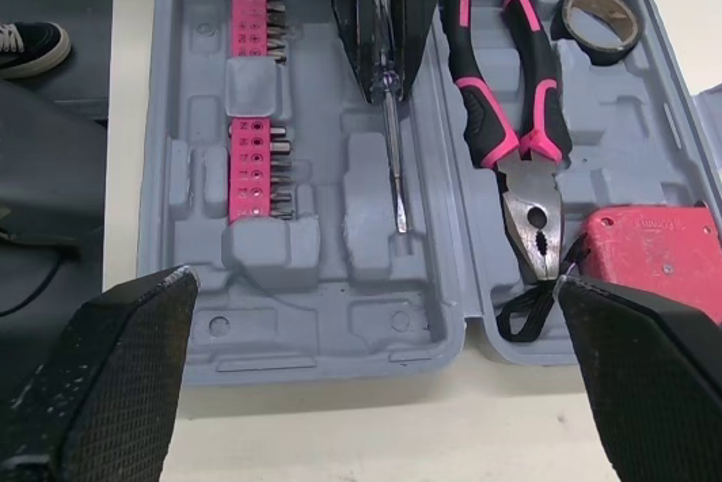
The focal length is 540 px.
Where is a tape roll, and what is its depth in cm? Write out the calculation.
Position in the image: (597, 52)
Opposite edges: (562, 3), (633, 48)
Span in pixels = √((633 - 562)² + (48 - 3)²) = 84 px
Physical span ≈ 4.1 cm
Distance = focal length × physical span / span in pixels = 540 × 4.1 / 84 = 26.4 cm
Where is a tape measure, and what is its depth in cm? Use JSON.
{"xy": [658, 260], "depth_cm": 21.2}
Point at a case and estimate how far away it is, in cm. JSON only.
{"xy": [311, 334], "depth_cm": 20.5}
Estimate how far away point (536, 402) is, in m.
0.213
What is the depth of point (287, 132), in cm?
22.7
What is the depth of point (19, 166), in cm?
33.0
